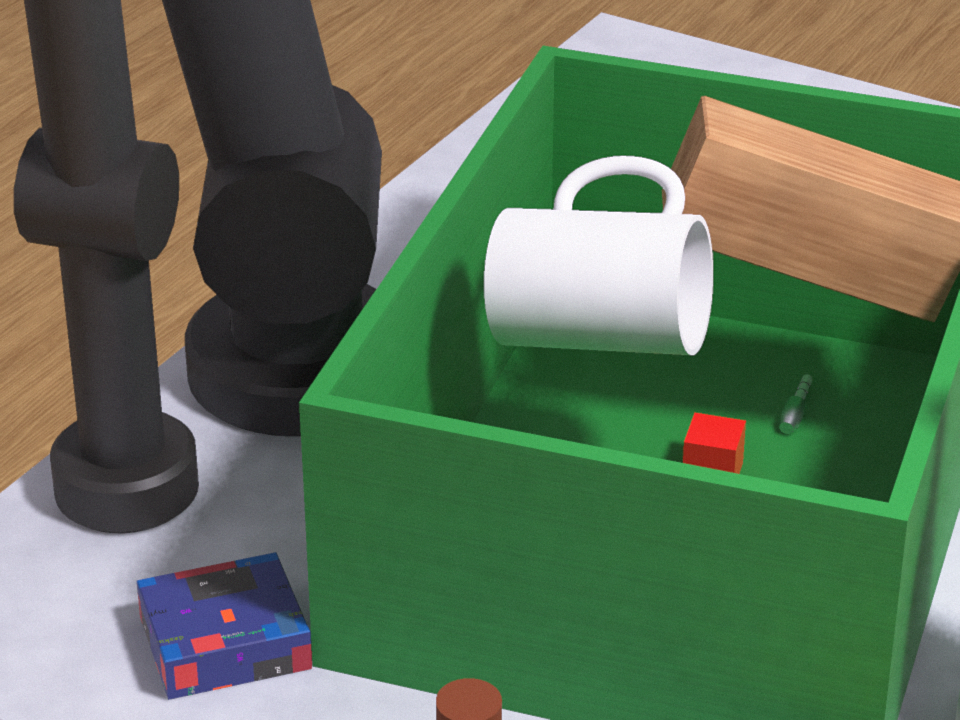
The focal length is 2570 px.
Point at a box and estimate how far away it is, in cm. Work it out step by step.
Pixel: (223, 625)
Edge pixels: (148, 641), (299, 608)
Apparent size = √((299 - 148)² + (641 - 608)²) = 155 px
True size ≈ 8.1 cm
Depth = focal length × true size / apparent size = 2570 × 8.1 / 155 = 134.3 cm
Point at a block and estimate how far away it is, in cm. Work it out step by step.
Pixel: (821, 209)
Edge pixels: (796, 277), (841, 142)
Apparent size = √((841 - 796)² + (277 - 142)²) = 142 px
True size ≈ 8.0 cm
Depth = focal length × true size / apparent size = 2570 × 8.0 / 142 = 144.8 cm
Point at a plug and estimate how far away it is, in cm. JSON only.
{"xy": [795, 407], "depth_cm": 152.1}
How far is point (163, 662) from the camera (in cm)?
132.1
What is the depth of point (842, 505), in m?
1.188
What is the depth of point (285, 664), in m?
1.342
